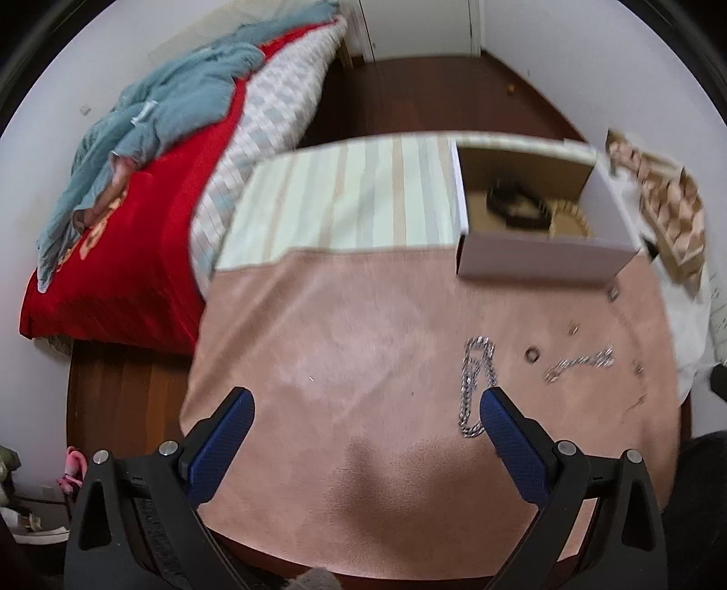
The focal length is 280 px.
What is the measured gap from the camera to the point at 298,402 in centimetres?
23.8

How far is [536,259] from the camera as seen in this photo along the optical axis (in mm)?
207

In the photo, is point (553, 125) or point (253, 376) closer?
point (253, 376)

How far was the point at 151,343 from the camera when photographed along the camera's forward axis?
50.8 centimetres

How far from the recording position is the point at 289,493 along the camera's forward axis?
0.205m

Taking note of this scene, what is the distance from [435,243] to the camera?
275 mm

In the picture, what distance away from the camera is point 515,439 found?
0.074 metres

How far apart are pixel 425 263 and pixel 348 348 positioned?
0.363 ft

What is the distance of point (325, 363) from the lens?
24.8cm

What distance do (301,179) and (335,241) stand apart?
0.137 meters

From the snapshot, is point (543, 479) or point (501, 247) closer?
point (543, 479)

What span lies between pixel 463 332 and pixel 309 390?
147 mm

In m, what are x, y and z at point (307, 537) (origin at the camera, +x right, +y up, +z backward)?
(-0.052, -0.207, -0.185)

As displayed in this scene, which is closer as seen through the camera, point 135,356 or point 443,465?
point 443,465

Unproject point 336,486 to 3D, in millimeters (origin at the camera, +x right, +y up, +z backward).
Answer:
(-25, -153, -203)

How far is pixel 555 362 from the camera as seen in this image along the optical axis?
20.6 centimetres

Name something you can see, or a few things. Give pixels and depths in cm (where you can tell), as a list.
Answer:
- striped cloth (355,200): 30.7 cm
- small ring (532,355)
- sparkly bracelet (582,363)
- pink cloth (341,363): 24.5 cm
- open cardboard box (545,254): 19.7 cm
- red blanket (136,254): 31.4 cm

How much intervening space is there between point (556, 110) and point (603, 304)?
4.584 ft
